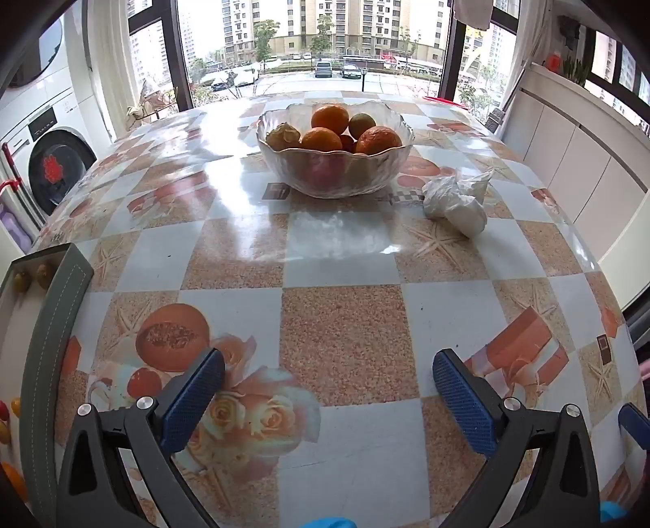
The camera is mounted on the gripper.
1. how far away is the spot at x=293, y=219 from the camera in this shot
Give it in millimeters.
approximately 185 millimeters
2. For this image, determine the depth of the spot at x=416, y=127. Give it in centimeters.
approximately 32.6 centimeters
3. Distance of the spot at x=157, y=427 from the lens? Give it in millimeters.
approximately 54 millimeters
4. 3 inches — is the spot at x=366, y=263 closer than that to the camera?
no
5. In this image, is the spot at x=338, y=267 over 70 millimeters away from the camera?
yes
